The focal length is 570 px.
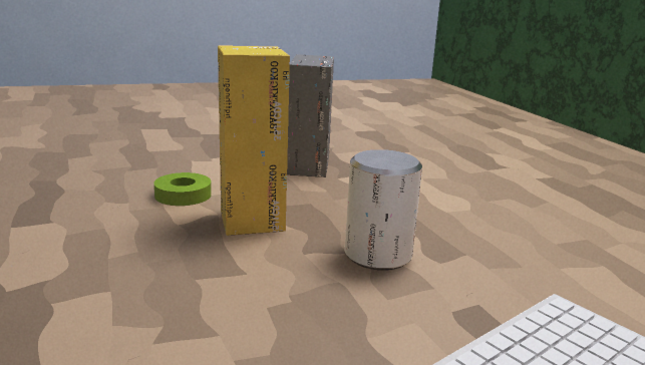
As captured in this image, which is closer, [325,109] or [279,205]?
[279,205]

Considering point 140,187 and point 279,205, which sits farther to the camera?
point 140,187

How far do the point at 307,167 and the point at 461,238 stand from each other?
269mm

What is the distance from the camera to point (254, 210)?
64.9 centimetres

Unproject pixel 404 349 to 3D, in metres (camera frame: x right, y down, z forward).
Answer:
(0.067, 0.137, 0.467)

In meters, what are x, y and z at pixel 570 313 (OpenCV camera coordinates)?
(0.218, 0.115, 0.497)

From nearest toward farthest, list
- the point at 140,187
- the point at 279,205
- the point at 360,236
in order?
the point at 360,236
the point at 279,205
the point at 140,187

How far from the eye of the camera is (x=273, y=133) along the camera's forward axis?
623 mm

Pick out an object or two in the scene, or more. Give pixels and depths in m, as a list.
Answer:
- box (309, 114): 0.816 m
- can (382, 209): 0.563 m

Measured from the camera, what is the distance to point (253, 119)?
61.2 cm

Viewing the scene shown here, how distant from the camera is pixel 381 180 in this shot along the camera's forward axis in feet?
1.814

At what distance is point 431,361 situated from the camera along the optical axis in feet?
1.490

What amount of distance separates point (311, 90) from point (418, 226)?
24.9 centimetres

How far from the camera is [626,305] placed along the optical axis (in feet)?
1.785

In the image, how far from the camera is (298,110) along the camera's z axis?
32.08 inches

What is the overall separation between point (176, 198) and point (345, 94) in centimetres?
77.6

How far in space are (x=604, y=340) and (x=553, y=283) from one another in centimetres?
12.2

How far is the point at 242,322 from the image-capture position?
495 millimetres
